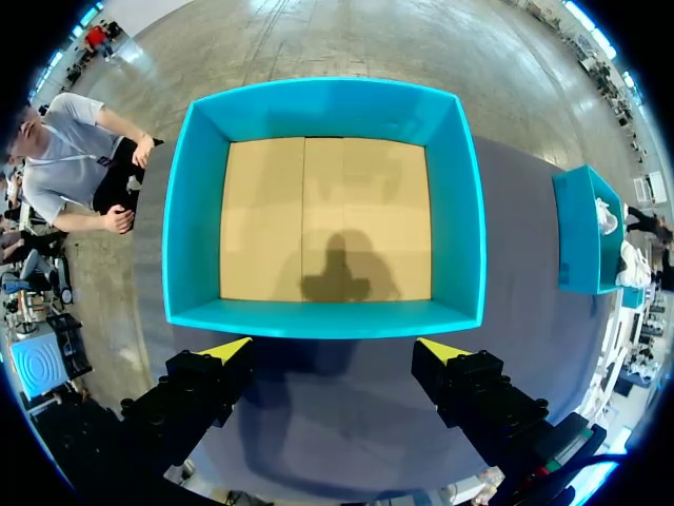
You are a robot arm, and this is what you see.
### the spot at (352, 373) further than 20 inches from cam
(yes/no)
No.

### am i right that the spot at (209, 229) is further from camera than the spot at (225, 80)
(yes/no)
No.

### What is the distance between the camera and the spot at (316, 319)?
9.7 inches.

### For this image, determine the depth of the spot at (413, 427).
13.6 inches.

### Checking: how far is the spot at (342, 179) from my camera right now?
13.5 inches.

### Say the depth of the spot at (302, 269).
13.4 inches.

